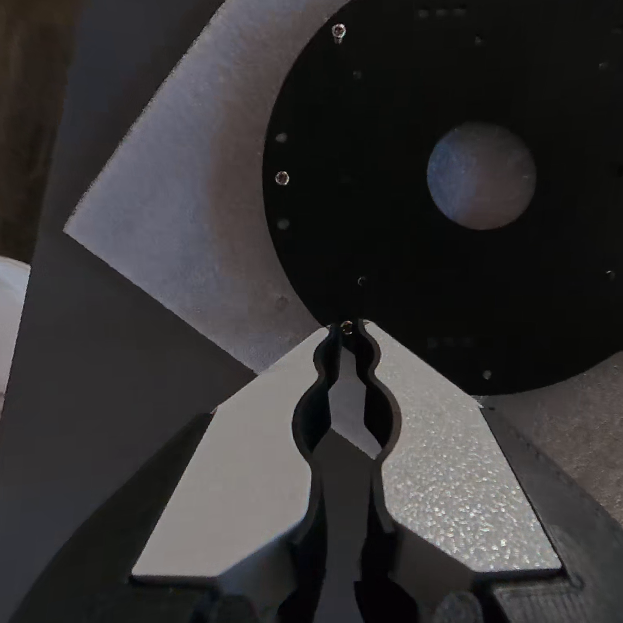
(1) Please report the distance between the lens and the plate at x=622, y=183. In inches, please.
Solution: Close to 6.2 in.
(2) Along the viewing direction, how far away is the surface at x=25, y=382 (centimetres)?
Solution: Somewhere near 18.7 cm.
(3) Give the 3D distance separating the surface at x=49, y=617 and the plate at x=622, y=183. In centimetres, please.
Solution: Roughly 19.9 cm.
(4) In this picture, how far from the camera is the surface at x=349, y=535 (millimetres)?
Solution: 159 mm or so.
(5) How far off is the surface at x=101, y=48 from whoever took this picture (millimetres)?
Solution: 203 mm.
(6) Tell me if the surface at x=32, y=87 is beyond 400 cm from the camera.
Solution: no
